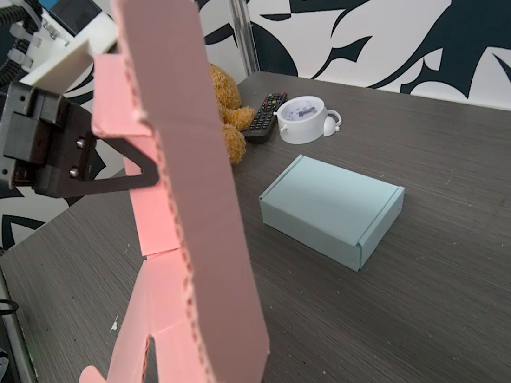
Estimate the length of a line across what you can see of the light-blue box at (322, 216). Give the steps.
Actual span ≈ 11.1 cm
Edge pixels: (308, 245), (347, 170)
Span in the image = sqrt((347 - 308)^2 + (245 - 170)^2) = 85 px
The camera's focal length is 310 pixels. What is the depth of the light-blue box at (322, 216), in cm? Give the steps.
Distance = focal length * actual span / span in the image = 310 * 11.1 / 85 = 40.5 cm
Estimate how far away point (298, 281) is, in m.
0.374
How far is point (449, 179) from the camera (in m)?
0.420
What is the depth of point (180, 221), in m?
0.062
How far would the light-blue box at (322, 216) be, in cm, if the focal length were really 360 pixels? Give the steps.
Distance = focal length * actual span / span in the image = 360 * 11.1 / 85 = 47.0 cm
